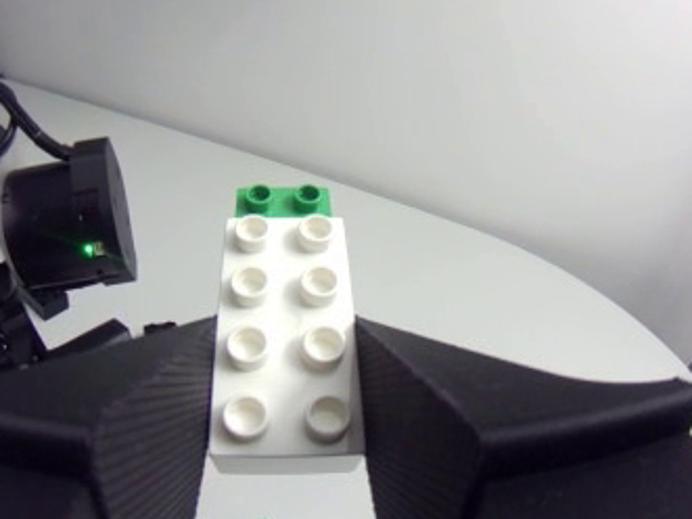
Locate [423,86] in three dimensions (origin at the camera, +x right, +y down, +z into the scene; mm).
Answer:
(123, -262, 693)

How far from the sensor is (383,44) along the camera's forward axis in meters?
0.673

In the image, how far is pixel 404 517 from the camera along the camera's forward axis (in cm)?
6.7

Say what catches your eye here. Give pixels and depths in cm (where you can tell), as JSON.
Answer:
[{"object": "long white brick", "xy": [285, 289], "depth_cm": 11.7}, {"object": "green brick", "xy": [285, 195]}]

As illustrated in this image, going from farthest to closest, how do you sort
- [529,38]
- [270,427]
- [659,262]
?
[659,262]
[529,38]
[270,427]

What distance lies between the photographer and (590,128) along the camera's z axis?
66.1 centimetres

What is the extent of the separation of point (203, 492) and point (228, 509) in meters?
0.022

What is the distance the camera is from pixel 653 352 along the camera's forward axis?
1.932 feet

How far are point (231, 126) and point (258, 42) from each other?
0.533ft

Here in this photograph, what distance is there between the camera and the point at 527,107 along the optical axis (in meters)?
0.671

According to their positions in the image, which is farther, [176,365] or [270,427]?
[270,427]

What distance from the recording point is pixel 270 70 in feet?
2.407

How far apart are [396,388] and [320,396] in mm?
26

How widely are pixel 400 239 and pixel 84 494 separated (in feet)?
2.156

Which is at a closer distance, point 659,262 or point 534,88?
point 534,88

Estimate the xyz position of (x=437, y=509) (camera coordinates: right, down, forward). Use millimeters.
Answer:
(12, 31, 52)

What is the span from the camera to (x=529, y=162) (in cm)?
71.5

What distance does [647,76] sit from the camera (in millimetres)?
592
